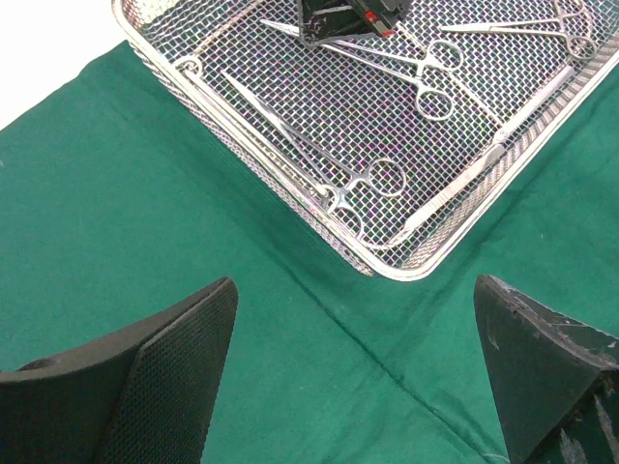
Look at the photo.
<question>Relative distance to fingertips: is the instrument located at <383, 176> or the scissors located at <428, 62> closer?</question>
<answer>the instrument</answer>
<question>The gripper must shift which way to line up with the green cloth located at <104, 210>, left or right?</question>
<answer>left</answer>
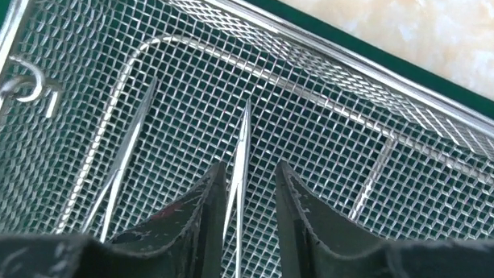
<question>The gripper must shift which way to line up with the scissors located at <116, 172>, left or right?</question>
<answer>left</answer>
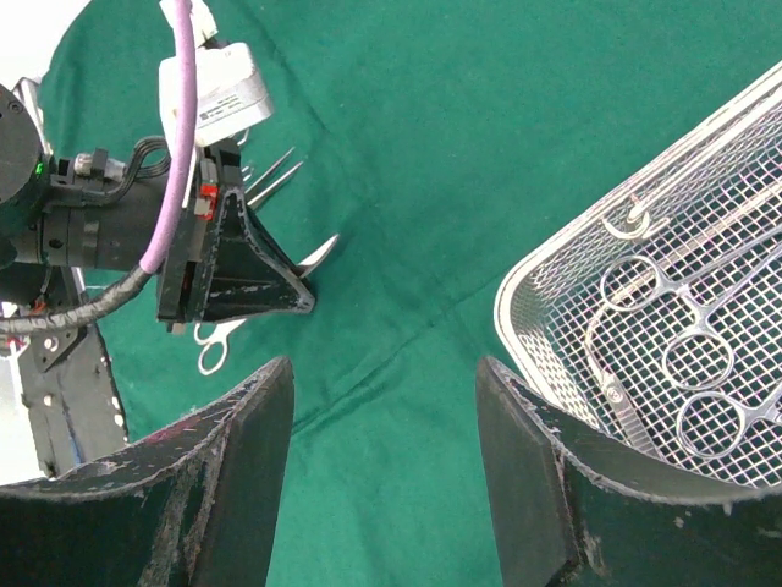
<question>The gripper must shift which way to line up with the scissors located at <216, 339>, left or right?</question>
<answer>left</answer>
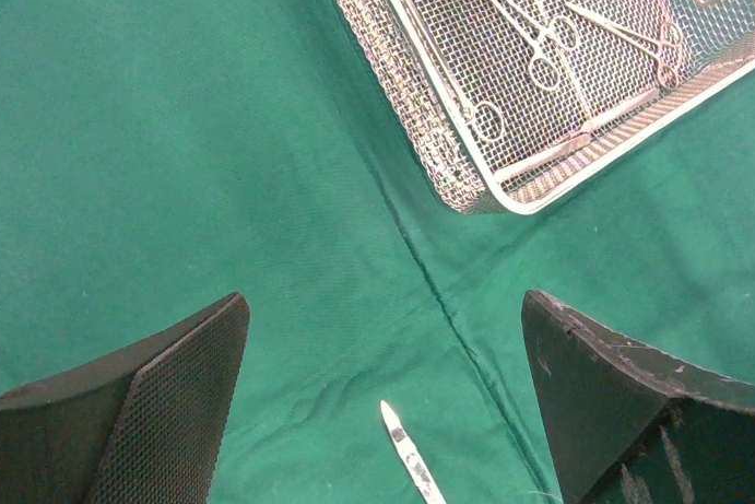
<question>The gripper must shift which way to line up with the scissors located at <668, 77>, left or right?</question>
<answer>right</answer>
